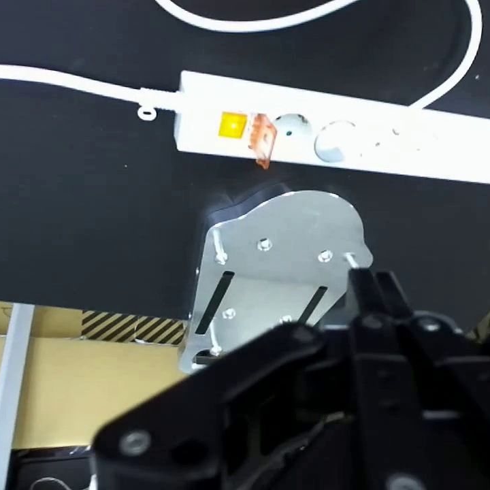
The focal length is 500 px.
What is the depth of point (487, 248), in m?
0.603
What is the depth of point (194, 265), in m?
0.512
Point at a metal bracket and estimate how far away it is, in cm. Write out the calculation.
Location: (287, 272)
Endpoints: (193, 299), (363, 233)
Size in the image = sqrt((363 - 193)**2 + (299 - 233)**2) = 182 px
Actual size ~ 18.8 cm
Distance from the camera = focal length * actual size / size in the image = 500 * 18.8 / 182 = 51.6 cm
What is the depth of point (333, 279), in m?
0.548
